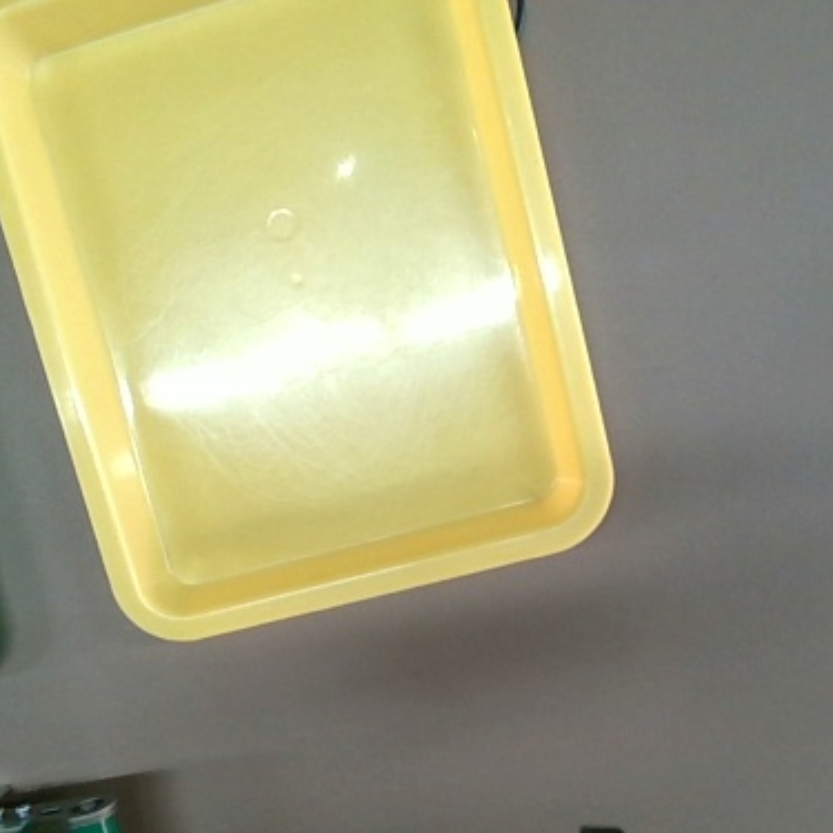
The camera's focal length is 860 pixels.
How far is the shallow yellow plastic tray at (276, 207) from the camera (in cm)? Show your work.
Physical size: about 26.3 cm
Edges: (36, 330), (554, 213)
Size in pixels = sqrt((554 - 36)^2 + (330 - 213)^2) = 531 px
Depth = focal length * physical size / size in pixels = 860 * 26.3 / 531 = 42.6 cm
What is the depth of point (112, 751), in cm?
49.2
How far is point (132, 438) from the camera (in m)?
0.463
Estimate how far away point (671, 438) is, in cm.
45.5
